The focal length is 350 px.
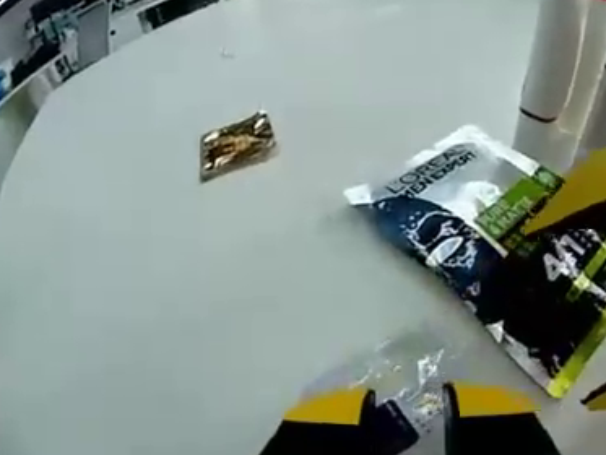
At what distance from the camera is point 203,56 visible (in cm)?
46.8

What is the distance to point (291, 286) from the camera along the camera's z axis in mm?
175

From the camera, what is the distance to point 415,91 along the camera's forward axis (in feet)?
0.902

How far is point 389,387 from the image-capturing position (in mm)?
130

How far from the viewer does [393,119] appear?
0.251 m

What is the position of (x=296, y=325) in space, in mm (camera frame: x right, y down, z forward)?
(-4, 47, 161)

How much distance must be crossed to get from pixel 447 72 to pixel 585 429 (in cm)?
31.9

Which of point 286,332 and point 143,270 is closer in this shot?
point 286,332

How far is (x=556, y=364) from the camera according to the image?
0.365 ft

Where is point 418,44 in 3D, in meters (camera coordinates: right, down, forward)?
(0.125, -0.219, 0.349)

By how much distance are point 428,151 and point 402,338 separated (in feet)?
0.435

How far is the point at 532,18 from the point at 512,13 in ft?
0.120

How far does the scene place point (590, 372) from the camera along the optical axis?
0.103m

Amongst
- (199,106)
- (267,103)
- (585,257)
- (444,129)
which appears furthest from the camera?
(199,106)

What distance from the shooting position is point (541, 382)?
0.358ft

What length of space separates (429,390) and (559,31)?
0.656ft

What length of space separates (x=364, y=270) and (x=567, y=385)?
115 millimetres

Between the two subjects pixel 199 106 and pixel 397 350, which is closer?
pixel 397 350

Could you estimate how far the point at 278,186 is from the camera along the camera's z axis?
0.746 feet

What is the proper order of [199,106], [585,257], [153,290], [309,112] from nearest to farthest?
[585,257] → [153,290] → [309,112] → [199,106]

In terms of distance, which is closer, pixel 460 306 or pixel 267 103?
pixel 460 306

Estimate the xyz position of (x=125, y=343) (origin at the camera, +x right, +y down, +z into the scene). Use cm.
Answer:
(-10.9, 6.5, 17.5)

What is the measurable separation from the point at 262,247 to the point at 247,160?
8.7 centimetres
